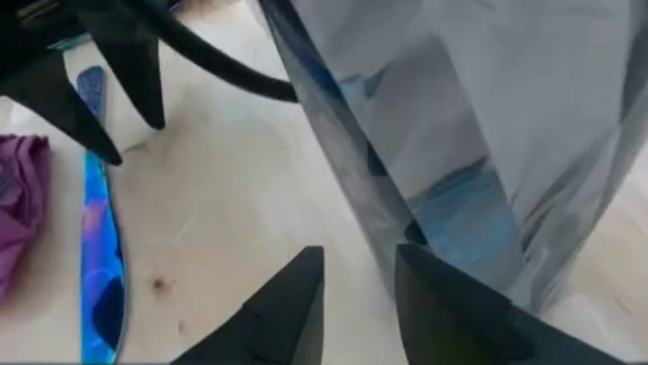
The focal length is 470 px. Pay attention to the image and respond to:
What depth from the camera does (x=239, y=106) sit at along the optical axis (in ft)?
0.873

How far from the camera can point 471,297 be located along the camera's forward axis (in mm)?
77

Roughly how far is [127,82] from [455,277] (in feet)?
0.724

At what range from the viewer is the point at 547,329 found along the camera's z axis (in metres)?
0.067

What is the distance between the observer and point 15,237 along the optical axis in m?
0.220

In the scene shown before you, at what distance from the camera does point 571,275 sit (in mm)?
161

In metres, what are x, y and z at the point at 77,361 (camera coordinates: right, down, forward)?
(-0.098, 0.071, 0.182)

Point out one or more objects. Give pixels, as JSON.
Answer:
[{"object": "clear glass", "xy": [500, 92]}]

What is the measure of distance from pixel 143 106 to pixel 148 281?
10.3 centimetres

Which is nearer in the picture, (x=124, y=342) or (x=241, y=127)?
(x=124, y=342)

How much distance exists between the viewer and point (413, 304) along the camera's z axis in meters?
0.090

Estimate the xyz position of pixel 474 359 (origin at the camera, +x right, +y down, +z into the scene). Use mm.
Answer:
(21, 25, 66)

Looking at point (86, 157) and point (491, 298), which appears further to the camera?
point (86, 157)

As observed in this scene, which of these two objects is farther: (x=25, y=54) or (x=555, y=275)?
(x=25, y=54)

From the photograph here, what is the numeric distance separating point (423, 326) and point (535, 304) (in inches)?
3.07

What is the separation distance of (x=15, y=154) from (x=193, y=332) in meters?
0.165

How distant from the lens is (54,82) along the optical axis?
197 mm

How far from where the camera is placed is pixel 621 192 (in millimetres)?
177
